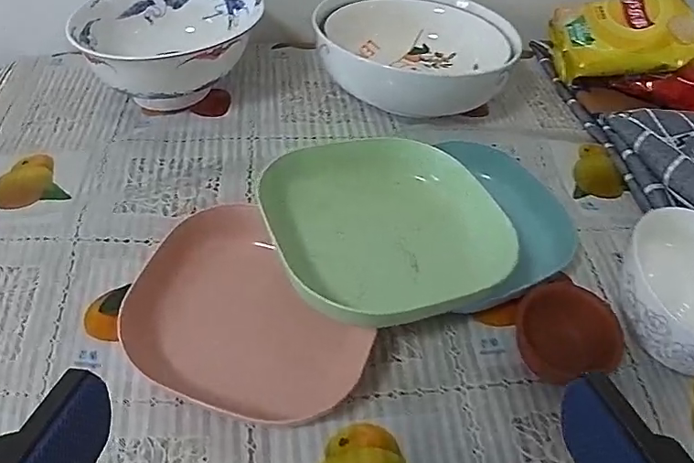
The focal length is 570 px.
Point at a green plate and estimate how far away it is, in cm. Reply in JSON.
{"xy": [384, 231], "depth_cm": 35.1}
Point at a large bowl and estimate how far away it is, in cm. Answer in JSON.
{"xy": [165, 37], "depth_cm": 53.3}
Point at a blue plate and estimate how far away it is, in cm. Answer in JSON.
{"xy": [541, 222], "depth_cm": 39.1}
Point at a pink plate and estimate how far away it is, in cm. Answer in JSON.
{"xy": [211, 322], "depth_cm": 32.8}
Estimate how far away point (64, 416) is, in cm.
8.9
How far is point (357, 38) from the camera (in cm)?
55.1
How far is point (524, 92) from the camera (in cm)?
55.5
